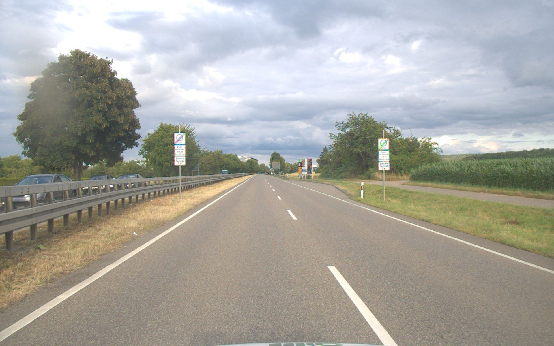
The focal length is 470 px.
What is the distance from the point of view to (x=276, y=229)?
12819 millimetres

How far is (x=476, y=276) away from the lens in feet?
23.1

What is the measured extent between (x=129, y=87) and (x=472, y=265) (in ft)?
151

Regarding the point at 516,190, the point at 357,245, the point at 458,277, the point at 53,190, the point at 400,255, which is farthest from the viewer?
the point at 516,190

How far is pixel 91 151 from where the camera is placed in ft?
152

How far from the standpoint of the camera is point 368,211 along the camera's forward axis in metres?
18.8

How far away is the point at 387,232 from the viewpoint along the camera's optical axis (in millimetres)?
12285

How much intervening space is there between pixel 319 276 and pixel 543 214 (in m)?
12.5

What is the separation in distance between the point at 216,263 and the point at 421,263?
355 cm

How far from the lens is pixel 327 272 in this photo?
7.22 m

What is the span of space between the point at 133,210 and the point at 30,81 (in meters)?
34.5

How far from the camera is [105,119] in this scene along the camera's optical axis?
4658cm

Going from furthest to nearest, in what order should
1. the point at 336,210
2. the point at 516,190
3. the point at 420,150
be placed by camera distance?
1. the point at 420,150
2. the point at 516,190
3. the point at 336,210

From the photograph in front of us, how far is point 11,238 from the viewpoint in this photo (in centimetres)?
885

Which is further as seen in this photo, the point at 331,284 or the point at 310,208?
the point at 310,208

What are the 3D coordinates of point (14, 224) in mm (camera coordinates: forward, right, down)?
(7970, -4566, 890)

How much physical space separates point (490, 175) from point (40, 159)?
1495 inches

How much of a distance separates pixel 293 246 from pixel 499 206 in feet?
42.0

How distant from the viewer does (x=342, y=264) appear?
310 inches

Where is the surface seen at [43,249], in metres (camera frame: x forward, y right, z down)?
(9.17, -4.69, 1.49)

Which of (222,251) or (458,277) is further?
(222,251)

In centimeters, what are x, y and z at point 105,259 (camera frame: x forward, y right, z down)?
(819, -310, 150)

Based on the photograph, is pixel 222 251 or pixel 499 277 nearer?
pixel 499 277
